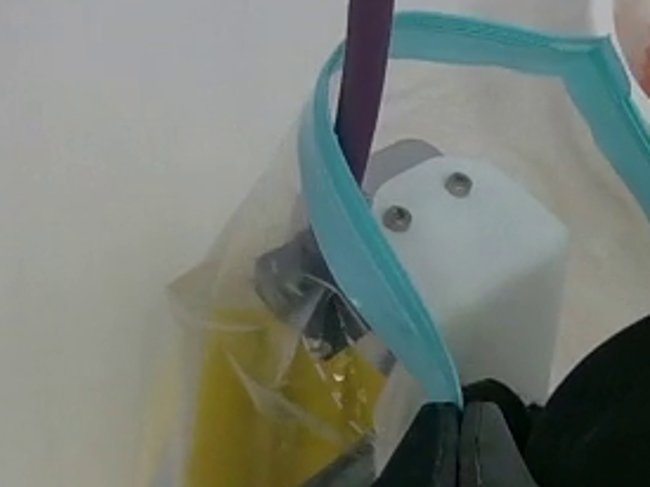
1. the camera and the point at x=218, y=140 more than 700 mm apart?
No.
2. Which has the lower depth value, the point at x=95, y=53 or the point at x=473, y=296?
point at x=473, y=296
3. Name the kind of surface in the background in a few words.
A plain, pale surface
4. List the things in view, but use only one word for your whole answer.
Bag
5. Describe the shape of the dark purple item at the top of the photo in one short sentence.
It is long, straight and narrow.
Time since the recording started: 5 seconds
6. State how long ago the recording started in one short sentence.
The recording started 5 seconds ago.
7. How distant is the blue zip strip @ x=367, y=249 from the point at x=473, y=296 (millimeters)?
25
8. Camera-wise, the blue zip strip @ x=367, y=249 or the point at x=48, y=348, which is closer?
blue zip strip @ x=367, y=249
